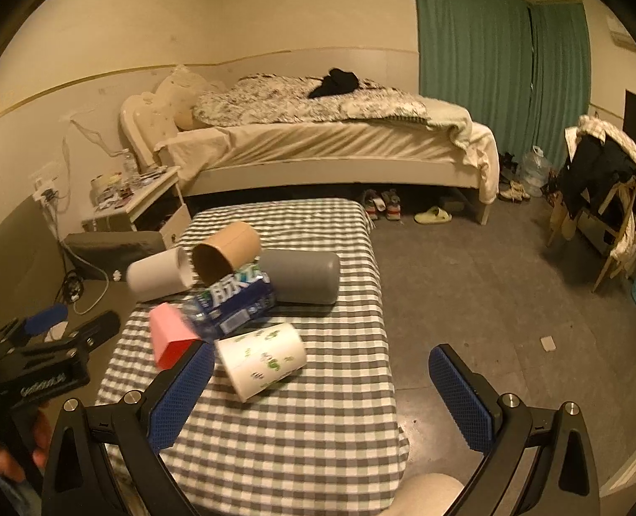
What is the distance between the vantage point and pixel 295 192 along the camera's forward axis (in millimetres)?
1461

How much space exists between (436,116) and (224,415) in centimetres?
138.6

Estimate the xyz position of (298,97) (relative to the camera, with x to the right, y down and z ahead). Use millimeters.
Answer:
(-137, -1113, 1538)

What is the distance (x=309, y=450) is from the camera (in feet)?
0.66

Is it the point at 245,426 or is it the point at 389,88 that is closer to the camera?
the point at 245,426

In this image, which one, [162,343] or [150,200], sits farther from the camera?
[150,200]

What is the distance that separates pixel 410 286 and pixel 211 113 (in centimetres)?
149.2

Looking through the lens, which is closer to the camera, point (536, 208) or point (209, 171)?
point (209, 171)

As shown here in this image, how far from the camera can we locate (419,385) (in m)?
0.70

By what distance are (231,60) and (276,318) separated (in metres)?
2.91

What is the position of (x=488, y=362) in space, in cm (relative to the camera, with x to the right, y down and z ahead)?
(61.1, 36.9, 71.8)

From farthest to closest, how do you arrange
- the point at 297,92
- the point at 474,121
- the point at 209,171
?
the point at 474,121, the point at 297,92, the point at 209,171

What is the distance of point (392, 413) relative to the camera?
22.4 centimetres

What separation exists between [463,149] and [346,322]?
4.066 ft

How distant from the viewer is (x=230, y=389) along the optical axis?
0.26 m

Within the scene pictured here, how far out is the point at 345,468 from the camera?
183 mm

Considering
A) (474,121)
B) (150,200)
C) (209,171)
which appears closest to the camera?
(150,200)

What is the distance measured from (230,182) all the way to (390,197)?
908 millimetres

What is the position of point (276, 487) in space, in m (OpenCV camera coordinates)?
(-0.040, 0.215, 0.168)

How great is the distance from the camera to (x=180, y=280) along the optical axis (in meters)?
0.35

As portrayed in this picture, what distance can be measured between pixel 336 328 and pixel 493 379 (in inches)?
29.67

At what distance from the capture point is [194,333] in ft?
0.86

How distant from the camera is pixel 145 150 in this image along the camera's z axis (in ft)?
3.86
